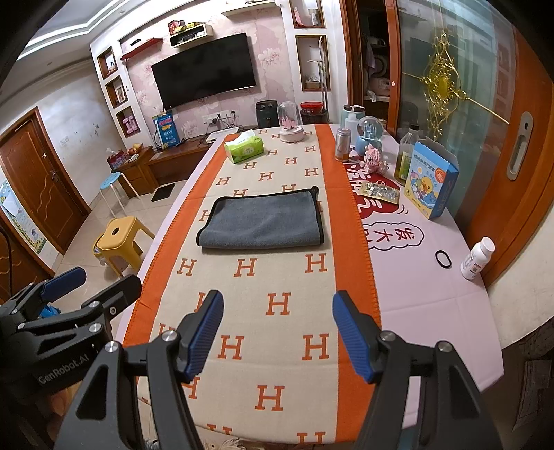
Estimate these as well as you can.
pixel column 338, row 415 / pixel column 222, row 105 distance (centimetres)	253.7
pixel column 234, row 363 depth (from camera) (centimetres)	31.5
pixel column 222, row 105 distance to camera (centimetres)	194.2
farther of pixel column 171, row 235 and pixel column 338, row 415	pixel column 171, row 235
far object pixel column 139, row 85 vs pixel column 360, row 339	pixel column 139, row 85
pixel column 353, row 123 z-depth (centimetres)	70.0
